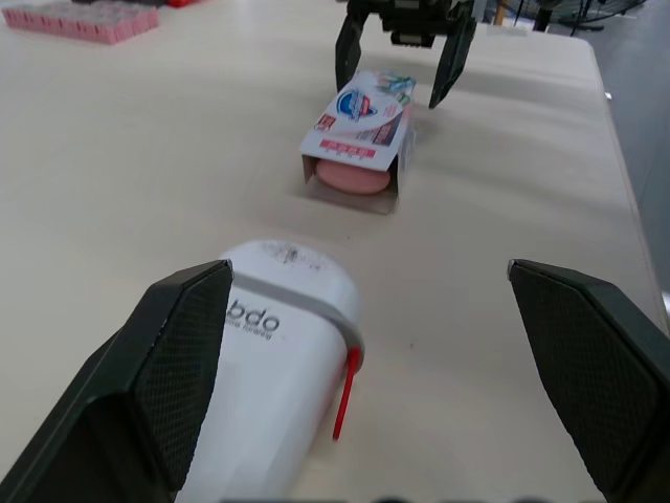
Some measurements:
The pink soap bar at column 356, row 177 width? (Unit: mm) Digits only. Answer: 16
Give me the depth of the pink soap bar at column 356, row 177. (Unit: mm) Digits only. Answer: 248
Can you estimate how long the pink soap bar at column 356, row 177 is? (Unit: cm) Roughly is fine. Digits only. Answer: 4
